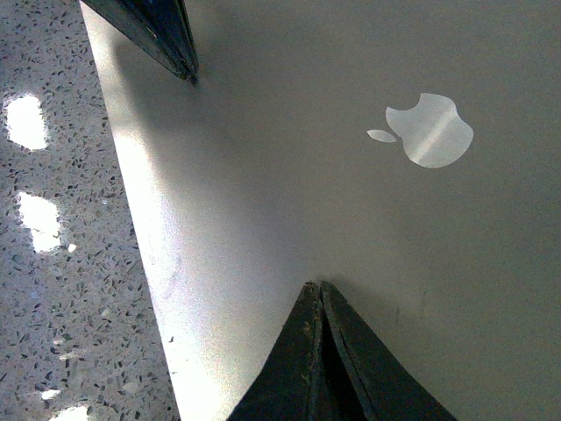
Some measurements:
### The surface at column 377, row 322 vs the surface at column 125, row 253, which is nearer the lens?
The surface at column 377, row 322

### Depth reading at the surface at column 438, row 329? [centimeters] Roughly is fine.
~10 cm

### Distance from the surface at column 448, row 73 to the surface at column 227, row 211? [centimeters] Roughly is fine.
~10 cm

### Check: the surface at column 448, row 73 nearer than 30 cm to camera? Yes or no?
Yes

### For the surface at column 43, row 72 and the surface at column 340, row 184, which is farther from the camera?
The surface at column 43, row 72

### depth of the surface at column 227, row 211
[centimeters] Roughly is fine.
~11 cm

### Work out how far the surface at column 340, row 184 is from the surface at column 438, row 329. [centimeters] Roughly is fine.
~5 cm

